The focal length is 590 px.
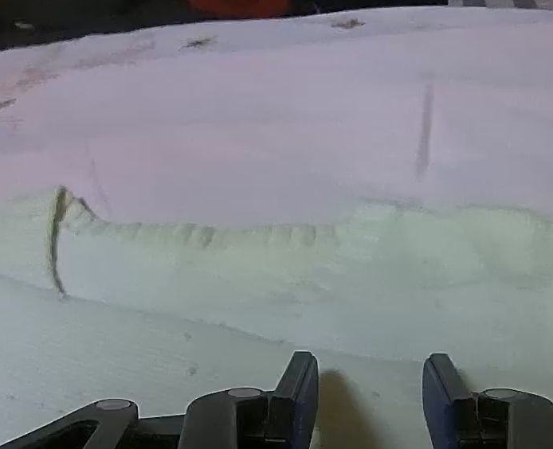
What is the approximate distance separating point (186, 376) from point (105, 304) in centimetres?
5.3

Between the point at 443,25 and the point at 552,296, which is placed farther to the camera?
the point at 443,25

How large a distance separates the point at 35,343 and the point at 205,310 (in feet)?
0.228

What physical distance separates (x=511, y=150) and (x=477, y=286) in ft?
0.295

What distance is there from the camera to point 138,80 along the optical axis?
14.66 inches

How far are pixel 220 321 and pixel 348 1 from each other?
0.942 m

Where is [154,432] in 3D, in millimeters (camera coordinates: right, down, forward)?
(-20, 33, 90)

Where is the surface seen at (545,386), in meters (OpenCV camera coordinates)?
(0.080, 0.050, 0.162)

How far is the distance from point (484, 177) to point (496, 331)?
0.087 m

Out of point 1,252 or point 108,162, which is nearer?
point 1,252

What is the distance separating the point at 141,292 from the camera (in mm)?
230

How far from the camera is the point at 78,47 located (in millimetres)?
449

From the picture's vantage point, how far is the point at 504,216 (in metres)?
0.222

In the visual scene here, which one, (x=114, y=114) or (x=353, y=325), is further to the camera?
(x=114, y=114)

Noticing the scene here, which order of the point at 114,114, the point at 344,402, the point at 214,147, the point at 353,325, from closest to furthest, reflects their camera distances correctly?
1. the point at 344,402
2. the point at 353,325
3. the point at 214,147
4. the point at 114,114

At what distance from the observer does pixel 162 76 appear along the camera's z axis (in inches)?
14.60

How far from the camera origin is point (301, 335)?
19.7 cm

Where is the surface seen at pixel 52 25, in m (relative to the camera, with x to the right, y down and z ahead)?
(-0.426, -0.364, 1.013)

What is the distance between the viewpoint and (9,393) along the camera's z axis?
0.198 metres

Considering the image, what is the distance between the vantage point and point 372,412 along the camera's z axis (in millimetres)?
168

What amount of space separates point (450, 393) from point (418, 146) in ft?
0.599

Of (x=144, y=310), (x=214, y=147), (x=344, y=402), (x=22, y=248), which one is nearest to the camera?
(x=344, y=402)

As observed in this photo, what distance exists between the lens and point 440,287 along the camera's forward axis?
201mm
